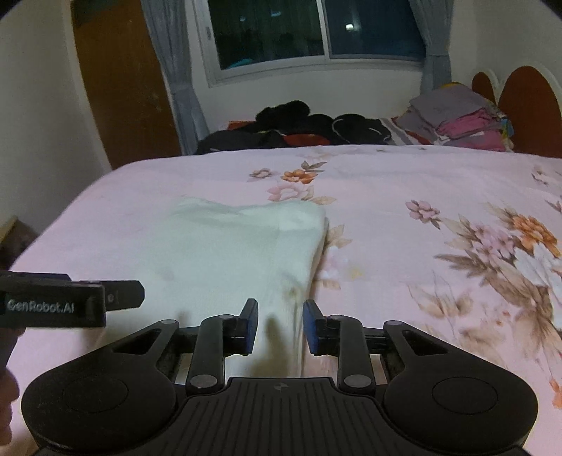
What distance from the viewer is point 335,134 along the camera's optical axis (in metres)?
1.152

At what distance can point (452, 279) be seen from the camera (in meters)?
0.211

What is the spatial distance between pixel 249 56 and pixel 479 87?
1.707m

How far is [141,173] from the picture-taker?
52.2 cm

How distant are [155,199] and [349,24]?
6.101 ft

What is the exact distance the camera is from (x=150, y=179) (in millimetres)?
484

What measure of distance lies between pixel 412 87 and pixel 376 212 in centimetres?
183.2

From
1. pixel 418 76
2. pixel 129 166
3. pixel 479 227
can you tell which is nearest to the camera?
pixel 479 227

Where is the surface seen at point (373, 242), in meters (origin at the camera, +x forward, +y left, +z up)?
(0.266, -0.097, -0.001)

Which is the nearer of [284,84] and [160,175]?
[160,175]

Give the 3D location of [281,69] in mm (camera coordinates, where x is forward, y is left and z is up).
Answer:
(1579, -3, 1225)

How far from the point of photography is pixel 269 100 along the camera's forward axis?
1.692 metres

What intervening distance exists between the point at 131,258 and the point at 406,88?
2007 millimetres

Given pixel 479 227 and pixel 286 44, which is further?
pixel 286 44

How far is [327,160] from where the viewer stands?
17.02 inches

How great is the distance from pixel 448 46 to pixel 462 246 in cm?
198.7

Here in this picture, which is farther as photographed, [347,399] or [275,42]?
[275,42]

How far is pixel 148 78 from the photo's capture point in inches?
61.35

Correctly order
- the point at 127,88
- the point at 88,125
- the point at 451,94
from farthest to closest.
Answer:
the point at 88,125 → the point at 127,88 → the point at 451,94

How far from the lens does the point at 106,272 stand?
0.277 meters

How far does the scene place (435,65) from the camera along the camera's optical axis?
1.300 meters

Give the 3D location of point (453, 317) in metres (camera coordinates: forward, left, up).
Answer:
(0.180, -0.146, -0.064)

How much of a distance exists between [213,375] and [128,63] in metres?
2.353
